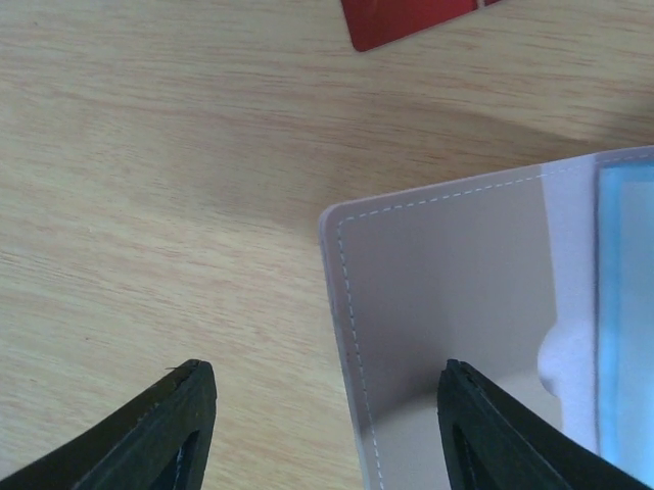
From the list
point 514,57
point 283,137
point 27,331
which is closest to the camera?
point 514,57

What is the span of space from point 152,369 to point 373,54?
0.483ft

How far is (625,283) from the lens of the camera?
11.0cm

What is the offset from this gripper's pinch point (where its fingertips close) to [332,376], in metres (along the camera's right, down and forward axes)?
(0.003, 0.015, 0.051)

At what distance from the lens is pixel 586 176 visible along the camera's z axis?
0.11 metres

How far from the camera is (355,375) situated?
9.3 centimetres

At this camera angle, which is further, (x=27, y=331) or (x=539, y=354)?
(x=27, y=331)

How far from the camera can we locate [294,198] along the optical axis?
132 millimetres

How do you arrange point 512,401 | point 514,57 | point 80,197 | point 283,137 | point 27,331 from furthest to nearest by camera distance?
1. point 27,331
2. point 80,197
3. point 283,137
4. point 514,57
5. point 512,401

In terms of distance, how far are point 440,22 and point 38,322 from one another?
198mm

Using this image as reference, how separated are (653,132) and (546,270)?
0.04 metres

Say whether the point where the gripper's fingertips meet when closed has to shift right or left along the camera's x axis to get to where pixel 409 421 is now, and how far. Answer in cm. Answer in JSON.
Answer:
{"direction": "right", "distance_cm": 2.1}

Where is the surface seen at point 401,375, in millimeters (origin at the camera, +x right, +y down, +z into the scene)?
(19, 32, 97)

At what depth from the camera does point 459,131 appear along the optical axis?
11.4cm

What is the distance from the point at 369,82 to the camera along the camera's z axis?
117 millimetres

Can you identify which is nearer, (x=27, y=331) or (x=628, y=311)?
(x=628, y=311)

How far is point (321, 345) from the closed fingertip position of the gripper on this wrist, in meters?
0.05

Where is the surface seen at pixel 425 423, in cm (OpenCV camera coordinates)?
(2.6, 4.6, 10.1)

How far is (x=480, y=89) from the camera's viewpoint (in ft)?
0.36

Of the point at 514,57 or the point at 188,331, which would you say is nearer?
the point at 514,57

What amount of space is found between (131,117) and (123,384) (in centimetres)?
11.3

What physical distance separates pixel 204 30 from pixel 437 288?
105 millimetres

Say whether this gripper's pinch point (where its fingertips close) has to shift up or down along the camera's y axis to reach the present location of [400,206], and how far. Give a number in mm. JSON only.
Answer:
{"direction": "up", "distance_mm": 42}

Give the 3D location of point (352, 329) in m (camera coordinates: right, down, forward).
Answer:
(0.006, 0.020, 0.091)

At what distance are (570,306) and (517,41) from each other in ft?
0.25

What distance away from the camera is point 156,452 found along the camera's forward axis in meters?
0.07

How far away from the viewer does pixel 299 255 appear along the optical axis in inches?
5.38
